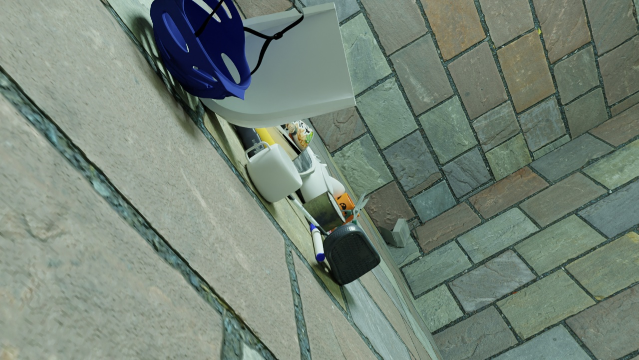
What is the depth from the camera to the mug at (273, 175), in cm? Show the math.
Edge pixels: (256, 144), (286, 197)
Actual span parallel to the image plane ≈ 10.9 cm
Span in the image = √((286 - 256)² + (197 - 144)²) = 61 px
Focal length ≈ 460 px
Depth = focal length · actual span / span in the image = 460 · 10.9 / 61 = 82.2 cm
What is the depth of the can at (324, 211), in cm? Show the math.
Edge pixels: (315, 197), (333, 230)
Actual span parallel to the image plane ≈ 9.0 cm
Span in the image = √((333 - 315)² + (230 - 197)²) = 38 px
Depth = focal length · actual span / span in the image = 460 · 9.0 / 38 = 108.9 cm
